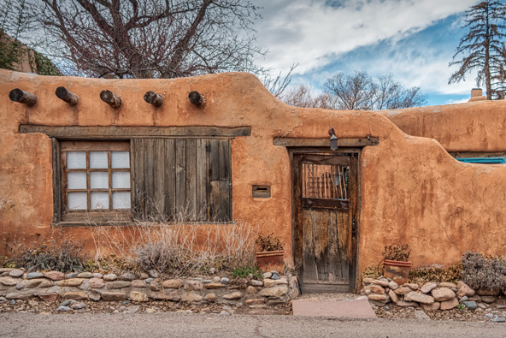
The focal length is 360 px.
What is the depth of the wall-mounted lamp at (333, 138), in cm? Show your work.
Edge pixels: (332, 126), (335, 150)
True size ≈ 37.8 cm
Size in pixels = √((335 − 332)² + (150 − 126)²) = 24 px
Distance from the camera = focal length × true size ÷ size in pixels = 360 × 37.8 ÷ 24 = 567.0 cm
